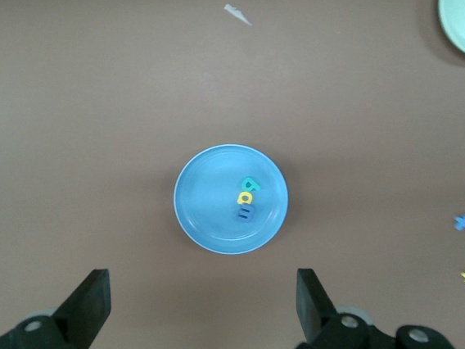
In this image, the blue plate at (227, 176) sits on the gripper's right.
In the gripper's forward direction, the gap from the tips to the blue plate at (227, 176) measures 40.2cm.
